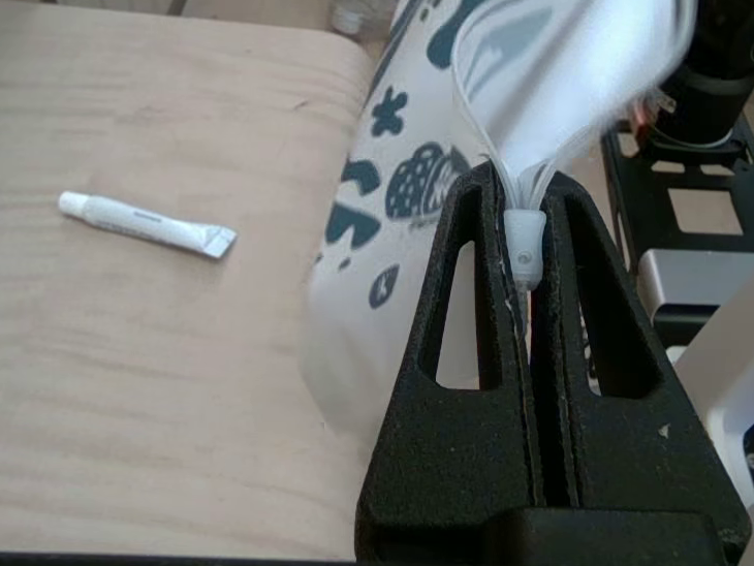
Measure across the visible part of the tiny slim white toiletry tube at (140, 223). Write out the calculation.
True span ≈ 7.6 cm
Edges: (58, 203), (231, 246)
Span in the image = sqrt((231 - 58)^2 + (246 - 203)^2) = 178 px
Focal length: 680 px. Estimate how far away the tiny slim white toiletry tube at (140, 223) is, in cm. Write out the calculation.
Distance = focal length * true span / span in the image = 680 * 7.6 / 178 = 29.0 cm
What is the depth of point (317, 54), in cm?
38.9
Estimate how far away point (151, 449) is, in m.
0.232
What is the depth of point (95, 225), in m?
0.286
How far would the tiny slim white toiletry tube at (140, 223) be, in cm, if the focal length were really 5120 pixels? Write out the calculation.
Distance = focal length * true span / span in the image = 5120 * 7.6 / 178 = 218.6 cm
